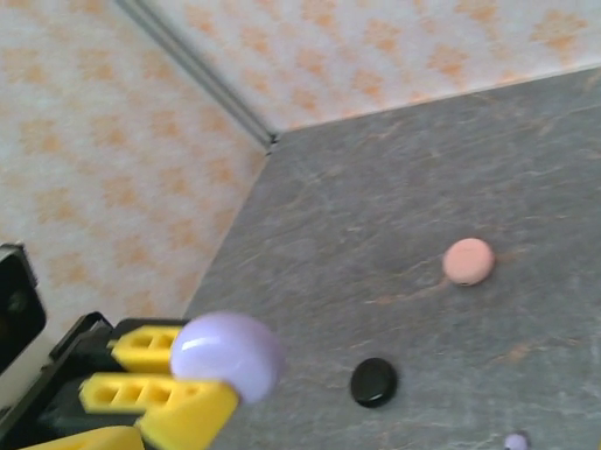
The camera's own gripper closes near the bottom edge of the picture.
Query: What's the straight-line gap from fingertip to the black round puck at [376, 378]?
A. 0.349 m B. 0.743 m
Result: A
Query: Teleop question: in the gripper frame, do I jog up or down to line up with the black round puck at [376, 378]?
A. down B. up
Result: A
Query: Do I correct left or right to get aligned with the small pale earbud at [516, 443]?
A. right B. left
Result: A
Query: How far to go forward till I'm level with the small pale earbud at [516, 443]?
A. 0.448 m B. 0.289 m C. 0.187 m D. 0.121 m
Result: C
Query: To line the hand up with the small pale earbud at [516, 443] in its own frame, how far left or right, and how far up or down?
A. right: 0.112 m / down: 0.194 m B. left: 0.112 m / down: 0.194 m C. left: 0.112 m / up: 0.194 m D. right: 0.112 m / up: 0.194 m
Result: A
